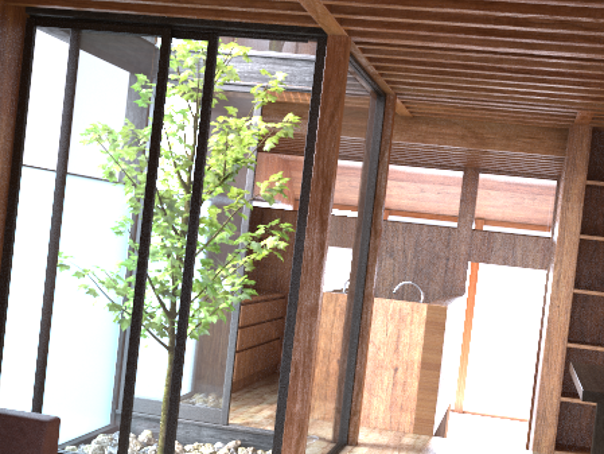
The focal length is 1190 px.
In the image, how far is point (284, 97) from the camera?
8839mm

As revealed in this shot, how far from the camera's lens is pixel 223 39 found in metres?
8.02

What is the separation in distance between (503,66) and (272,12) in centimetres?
132

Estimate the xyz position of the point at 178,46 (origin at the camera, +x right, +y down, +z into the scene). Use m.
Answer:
(-0.62, -0.90, 5.96)

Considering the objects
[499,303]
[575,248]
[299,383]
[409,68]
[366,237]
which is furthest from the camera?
[499,303]

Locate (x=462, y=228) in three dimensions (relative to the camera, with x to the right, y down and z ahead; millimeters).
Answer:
(1463, 15, 10989)

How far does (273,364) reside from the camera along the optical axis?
36.0 feet

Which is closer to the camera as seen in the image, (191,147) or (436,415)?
(191,147)

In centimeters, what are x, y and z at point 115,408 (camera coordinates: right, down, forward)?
(-94, 91, 592)

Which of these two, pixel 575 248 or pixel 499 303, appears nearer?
pixel 575 248

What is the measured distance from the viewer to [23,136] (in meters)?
6.04

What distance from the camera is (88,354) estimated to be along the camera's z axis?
19.5 feet

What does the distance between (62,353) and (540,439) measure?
3823mm

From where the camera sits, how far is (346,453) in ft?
24.4

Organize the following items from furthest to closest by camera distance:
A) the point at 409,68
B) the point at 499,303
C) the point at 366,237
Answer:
1. the point at 499,303
2. the point at 366,237
3. the point at 409,68

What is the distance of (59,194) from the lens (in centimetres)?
600

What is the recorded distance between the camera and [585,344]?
8440mm

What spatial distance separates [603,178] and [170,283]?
4.02m

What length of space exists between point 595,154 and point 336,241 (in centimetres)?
293

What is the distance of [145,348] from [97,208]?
744 mm

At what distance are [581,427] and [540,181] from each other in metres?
2.92

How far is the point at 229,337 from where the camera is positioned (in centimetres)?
796

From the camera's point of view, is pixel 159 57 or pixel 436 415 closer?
pixel 159 57
